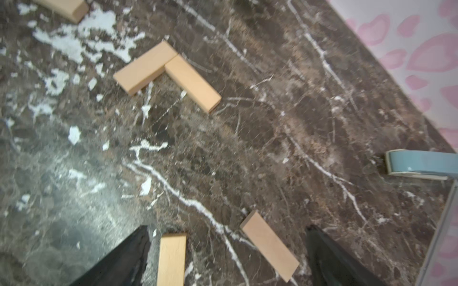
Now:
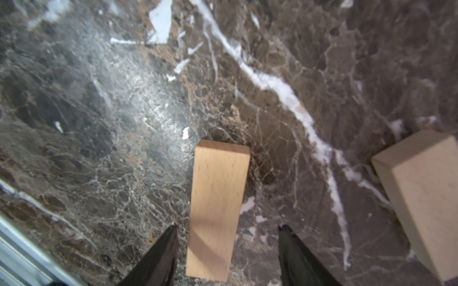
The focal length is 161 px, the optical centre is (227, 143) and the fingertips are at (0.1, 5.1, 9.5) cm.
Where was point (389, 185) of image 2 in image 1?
[248, 237]
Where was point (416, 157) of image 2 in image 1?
[248, 222]
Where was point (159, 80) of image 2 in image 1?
[143, 209]
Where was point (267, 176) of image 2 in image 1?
[197, 247]
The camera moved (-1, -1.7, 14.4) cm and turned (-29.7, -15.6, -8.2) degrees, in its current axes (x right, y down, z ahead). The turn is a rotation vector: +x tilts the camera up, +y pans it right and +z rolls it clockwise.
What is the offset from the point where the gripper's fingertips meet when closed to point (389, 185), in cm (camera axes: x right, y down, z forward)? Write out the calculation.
Same point in image 1: (248, 237)
Lens distortion: small
Corrected for the turn = (248, 237) rotated by (29.7, 15.6, 8.2) degrees = (282, 152)
Disparity in x = 282 - 389 = -107 px
Pixels from centre = 282 - 227 = 55 px
Depth = (focal length * move right - pixels from centre * move ahead) / disparity = (161 * (-1) - 55 * 14.4) / (-107) = (-161 - 792) / (-107) = -953 / (-107) = 8.9 cm
Right of the camera = (x - centre x) * depth / focal length = (389 - 227) * 8.9 / 161 = 9.0 cm
Down from the camera = (y - centre y) * depth / focal length = (185 - 143) * 8.9 / 161 = 2.3 cm
Offset = (right, down, depth) - fingertips = (9.0, 2.3, 8.9) - (0.1, 5.1, 9.5) = (8.9, -2.8, -0.6) cm
Between the fingers? no
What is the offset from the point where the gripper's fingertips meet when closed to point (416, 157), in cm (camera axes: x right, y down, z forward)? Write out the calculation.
Same point in image 1: (248, 222)
Lens distortion: small
Corrected for the turn = (248, 222) rotated by (29.7, 15.6, 8.2) degrees = (286, 140)
Disparity in x = 286 - 416 = -130 px
Pixels from centre = 286 - 227 = 59 px
Depth = (focal length * move right - pixels from centre * move ahead) / disparity = (161 * (-1) - 59 * 14.4) / (-130) = (-161 - 849.6) / (-130) = -1010.6 / (-130) = 7.8 cm
Right of the camera = (x - centre x) * depth / focal length = (416 - 227) * 7.8 / 161 = 9.2 cm
Down from the camera = (y - centre y) * depth / focal length = (157 - 143) * 7.8 / 161 = 0.7 cm
Offset = (right, down, depth) - fingertips = (9.2, 0.7, 7.8) - (0.1, 5.1, 9.5) = (9.1, -4.4, -1.7) cm
Between the fingers? no
